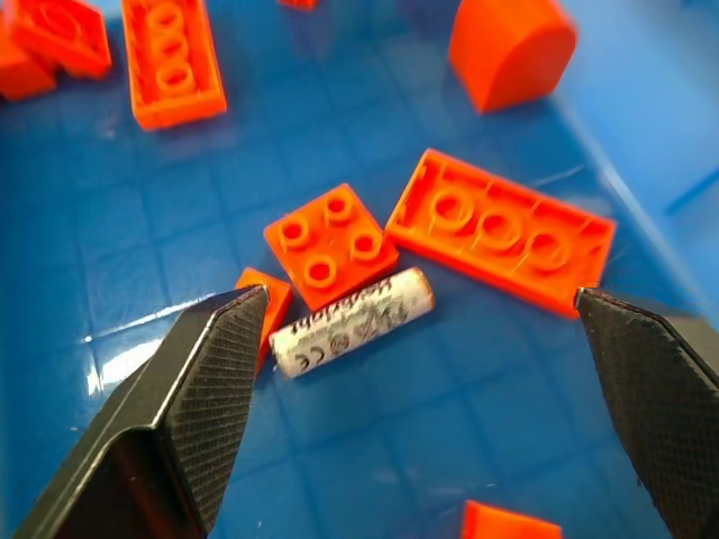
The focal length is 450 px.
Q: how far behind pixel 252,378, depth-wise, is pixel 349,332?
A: 1.3 inches
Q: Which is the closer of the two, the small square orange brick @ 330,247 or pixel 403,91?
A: The small square orange brick @ 330,247
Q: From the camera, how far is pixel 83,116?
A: 6.3 inches
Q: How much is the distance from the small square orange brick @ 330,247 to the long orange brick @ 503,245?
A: 2.1 inches
